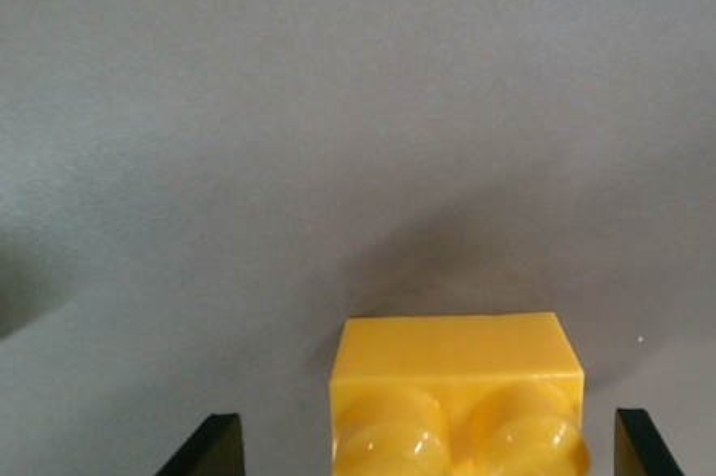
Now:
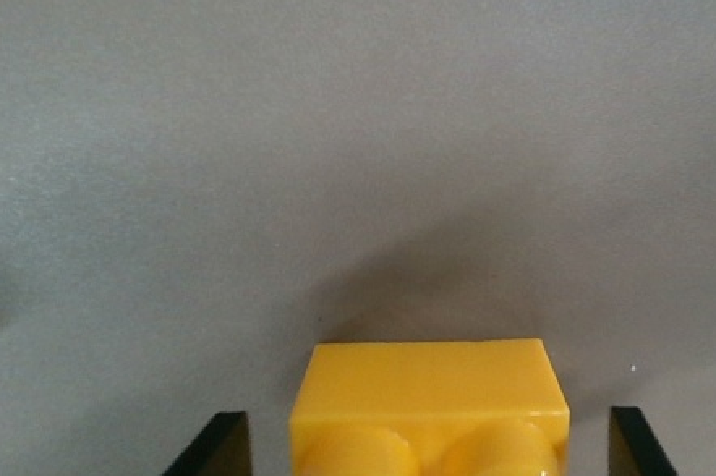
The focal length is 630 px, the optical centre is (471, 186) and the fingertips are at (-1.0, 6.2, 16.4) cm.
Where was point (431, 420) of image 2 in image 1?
[458, 383]
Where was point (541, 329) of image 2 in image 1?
[555, 303]
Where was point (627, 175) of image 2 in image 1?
[633, 160]
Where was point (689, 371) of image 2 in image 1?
[692, 342]
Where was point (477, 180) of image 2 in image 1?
[494, 165]
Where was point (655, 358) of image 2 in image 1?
[660, 330]
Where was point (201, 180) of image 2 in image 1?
[241, 167]
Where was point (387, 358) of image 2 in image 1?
[414, 330]
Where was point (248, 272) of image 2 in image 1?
[284, 252]
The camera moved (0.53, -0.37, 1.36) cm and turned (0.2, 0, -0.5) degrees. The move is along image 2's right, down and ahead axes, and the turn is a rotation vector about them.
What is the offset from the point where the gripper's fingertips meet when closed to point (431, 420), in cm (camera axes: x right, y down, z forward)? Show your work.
Match in image 1: (458, 383)
Lens distortion: small
Without the rotation = (458, 383) rotated by (-0.2, 0, 0.5) degrees = (456, 385)
Parallax in y = 385 - 420 = -35 px
Pixels from centre = 385 - 186 = 199 px
Depth = (focal length * move down - pixels from centre * move ahead) / parallax = (630 * (-0.37) - 199 * 1.36) / (-35) = (-233.1 - 270.64) / (-35) = -503.74 / (-35) = 14.4 cm
Right of the camera = (x - centre x) * depth / focal length = (431 - 471) * 14.4 / 630 = -0.9 cm
Down from the camera = (y - centre y) * depth / focal length = (420 - 186) * 14.4 / 630 = 5.3 cm
From the fingertips = (right, down, depth) - fingertips = (-0.9, 5.3, 14.4) - (-1.0, 6.2, 16.4) = (0.1, -0.9, -2.0) cm
If I closed now, would that point be between the fingertips? maybe
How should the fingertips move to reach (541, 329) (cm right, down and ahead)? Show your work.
Match in image 1: (555, 303)
Lens distortion: small
Without the rotation = (555, 303) rotated by (-0.2, 0, 0.5) degrees = (554, 306)
Parallax in y = 306 - 329 = -23 px
Pixels from centre = 306 - 186 = 120 px
Depth = (focal length * move down - pixels from centre * move ahead) / parallax = (630 * (-0.37) - 120 * 1.36) / (-23) = (-233.1 - 163.2) / (-23) = -396.3 / (-23) = 17.2 cm
Right of the camera = (x - centre x) * depth / focal length = (541 - 471) * 17.2 / 630 = 1.9 cm
Down from the camera = (y - centre y) * depth / focal length = (329 - 186) * 17.2 / 630 = 3.9 cm
From the fingertips = (right, down, depth) - fingertips = (1.9, 3.9, 17.2) - (-1.0, 6.2, 16.4) = (2.9, -2.3, 0.8) cm
If I closed now, would that point be between the fingertips? no
